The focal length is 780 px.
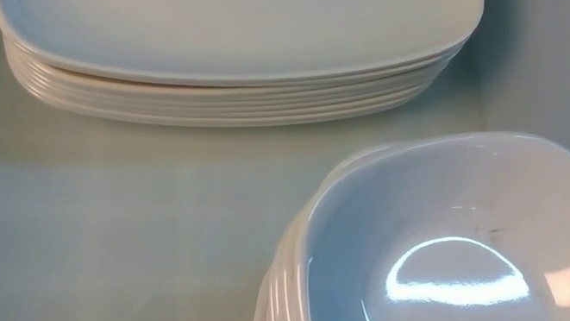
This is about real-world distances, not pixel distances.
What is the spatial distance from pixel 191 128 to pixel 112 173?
0.05 metres

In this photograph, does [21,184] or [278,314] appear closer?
[278,314]

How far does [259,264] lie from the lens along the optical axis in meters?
0.41

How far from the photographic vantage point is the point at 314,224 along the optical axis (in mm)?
265

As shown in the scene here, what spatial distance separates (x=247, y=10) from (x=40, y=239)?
0.15m

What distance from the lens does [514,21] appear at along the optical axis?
42.8cm

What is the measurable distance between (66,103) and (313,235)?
17.6 centimetres

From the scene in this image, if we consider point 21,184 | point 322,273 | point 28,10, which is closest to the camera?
point 322,273

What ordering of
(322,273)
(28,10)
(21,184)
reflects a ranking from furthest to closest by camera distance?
(21,184), (28,10), (322,273)

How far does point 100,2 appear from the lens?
0.36m

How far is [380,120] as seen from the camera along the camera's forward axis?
1.475 feet

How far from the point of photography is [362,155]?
0.28 metres

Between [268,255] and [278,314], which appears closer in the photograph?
[278,314]

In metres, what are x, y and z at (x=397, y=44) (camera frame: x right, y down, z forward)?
(0.054, -0.055, 0.373)

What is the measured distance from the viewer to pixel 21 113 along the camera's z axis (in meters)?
0.42

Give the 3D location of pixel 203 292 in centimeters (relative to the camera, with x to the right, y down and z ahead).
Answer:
(-4.2, 6.8, 39.8)

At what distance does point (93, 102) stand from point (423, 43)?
0.526ft

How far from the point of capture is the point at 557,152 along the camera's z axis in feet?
0.93

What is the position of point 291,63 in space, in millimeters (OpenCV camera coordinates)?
(3, -45, 365)

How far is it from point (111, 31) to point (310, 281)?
0.542 feet

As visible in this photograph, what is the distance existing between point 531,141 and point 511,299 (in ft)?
0.20

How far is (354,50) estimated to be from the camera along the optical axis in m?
0.37

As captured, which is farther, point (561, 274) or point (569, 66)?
point (569, 66)
